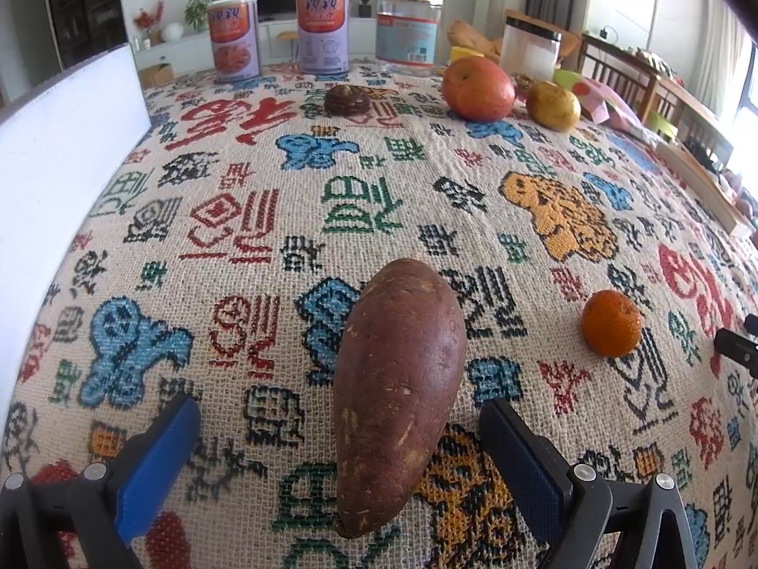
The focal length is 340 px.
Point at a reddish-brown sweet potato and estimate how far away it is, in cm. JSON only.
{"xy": [399, 391], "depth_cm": 7.9}
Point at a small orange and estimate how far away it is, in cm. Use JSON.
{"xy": [612, 322], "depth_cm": 10.9}
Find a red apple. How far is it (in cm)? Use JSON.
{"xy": [478, 88], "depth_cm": 22.3}
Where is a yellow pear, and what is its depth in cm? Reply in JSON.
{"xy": [554, 106], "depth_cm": 25.4}
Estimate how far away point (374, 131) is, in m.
0.24
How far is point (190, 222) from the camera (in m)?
0.17
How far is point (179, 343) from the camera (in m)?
0.13
